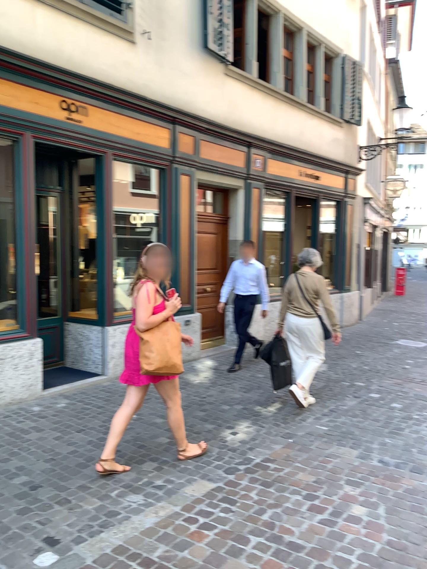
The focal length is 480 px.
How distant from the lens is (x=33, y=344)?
498 centimetres

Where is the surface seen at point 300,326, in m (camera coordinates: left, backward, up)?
(-0.89, -4.91, -0.45)

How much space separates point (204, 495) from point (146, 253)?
5.58ft

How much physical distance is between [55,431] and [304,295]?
8.78 ft

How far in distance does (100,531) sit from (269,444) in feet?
5.42

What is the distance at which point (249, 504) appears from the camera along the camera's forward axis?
9.80 ft

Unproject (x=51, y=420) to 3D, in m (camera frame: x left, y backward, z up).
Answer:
(1.49, -4.34, -1.25)

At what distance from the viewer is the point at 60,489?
3.17 m

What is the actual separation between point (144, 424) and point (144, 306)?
4.77 ft

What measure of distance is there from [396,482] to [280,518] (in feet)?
3.20

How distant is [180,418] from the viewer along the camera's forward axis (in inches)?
141

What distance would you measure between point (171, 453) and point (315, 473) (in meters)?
1.11

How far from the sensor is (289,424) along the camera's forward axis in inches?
173

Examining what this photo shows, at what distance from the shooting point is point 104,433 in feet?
13.4

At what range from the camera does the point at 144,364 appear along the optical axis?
3287 millimetres

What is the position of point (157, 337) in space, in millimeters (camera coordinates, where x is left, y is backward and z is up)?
(389, -3275, -379)

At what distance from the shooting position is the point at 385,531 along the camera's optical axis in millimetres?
2709

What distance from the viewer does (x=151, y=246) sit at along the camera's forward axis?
11.3 ft
